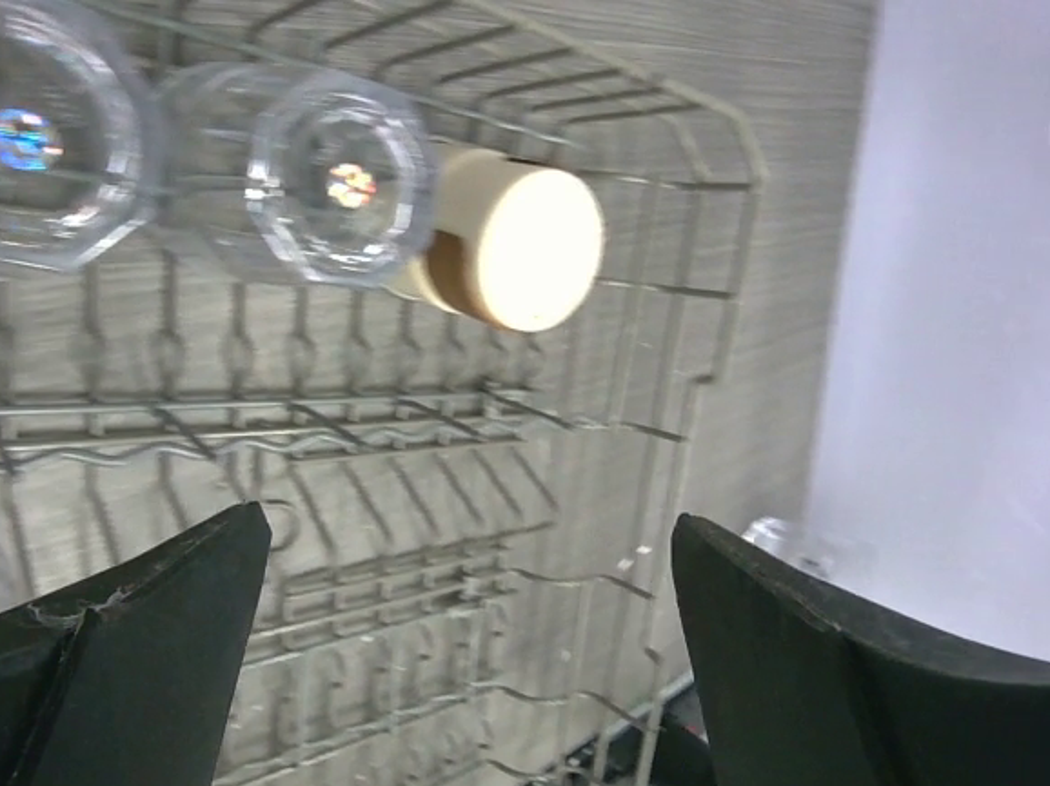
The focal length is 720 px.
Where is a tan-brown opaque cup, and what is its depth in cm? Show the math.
Position in the image: (511, 258)
Edges: (480, 319), (530, 163)
Span in the image = sqrt((530 - 480)^2 + (319 - 163)^2) = 164 px
True span ≈ 6.1 cm
Depth = focal length * true span / span in the image = 720 * 6.1 / 164 = 26.8 cm
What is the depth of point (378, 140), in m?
0.221
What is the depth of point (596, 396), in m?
0.473
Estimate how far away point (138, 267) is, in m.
0.275
